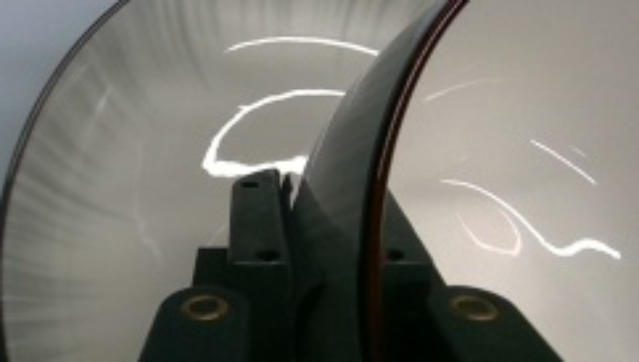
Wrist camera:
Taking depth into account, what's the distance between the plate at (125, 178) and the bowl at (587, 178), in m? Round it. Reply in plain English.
The 3D distance between the plate at (125, 178) and the bowl at (587, 178) comes to 0.13 m.
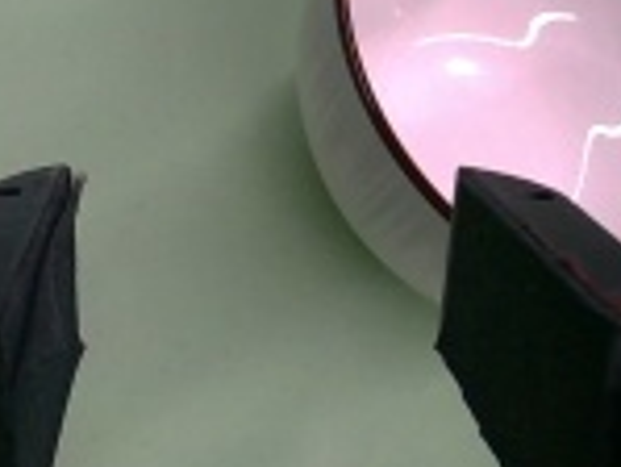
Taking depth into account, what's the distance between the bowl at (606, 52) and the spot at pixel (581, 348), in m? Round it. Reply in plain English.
The 3D distance between the bowl at (606, 52) and the spot at pixel (581, 348) comes to 0.16 m.
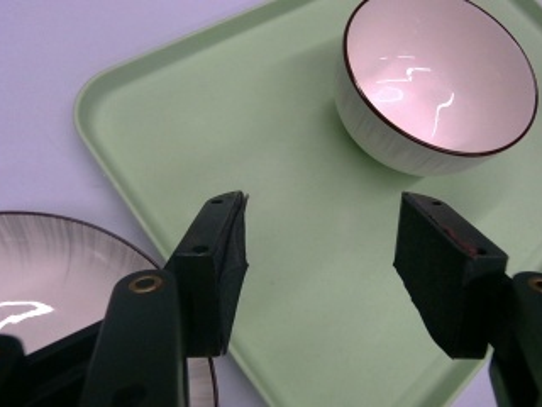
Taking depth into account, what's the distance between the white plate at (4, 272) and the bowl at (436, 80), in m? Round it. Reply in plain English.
The 3D distance between the white plate at (4, 272) and the bowl at (436, 80) comes to 0.27 m.
